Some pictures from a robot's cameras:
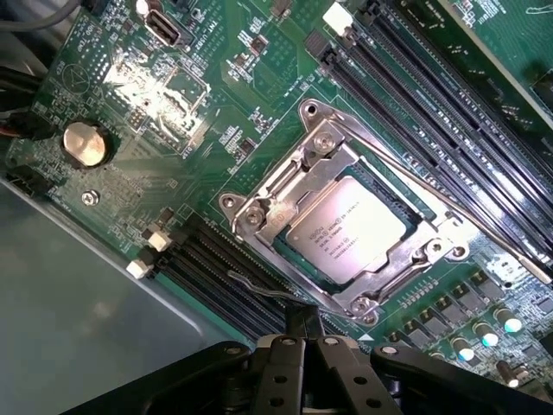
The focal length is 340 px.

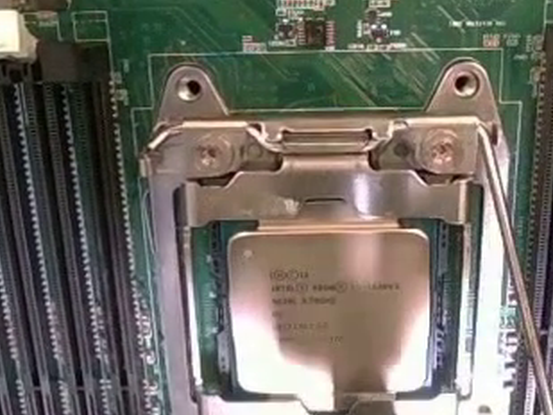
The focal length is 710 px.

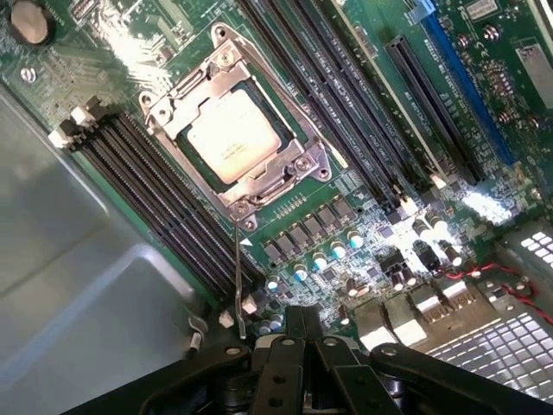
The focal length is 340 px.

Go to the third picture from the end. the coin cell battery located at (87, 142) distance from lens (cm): 15.3
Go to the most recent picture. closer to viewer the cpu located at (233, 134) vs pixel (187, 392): pixel (187, 392)
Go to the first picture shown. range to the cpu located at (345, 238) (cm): 15.5
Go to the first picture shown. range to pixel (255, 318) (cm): 18.2
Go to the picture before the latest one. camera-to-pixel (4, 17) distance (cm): 12.8
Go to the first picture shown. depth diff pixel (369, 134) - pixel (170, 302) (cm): -4.0
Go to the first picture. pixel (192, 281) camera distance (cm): 17.6
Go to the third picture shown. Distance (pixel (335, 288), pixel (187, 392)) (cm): 15.8
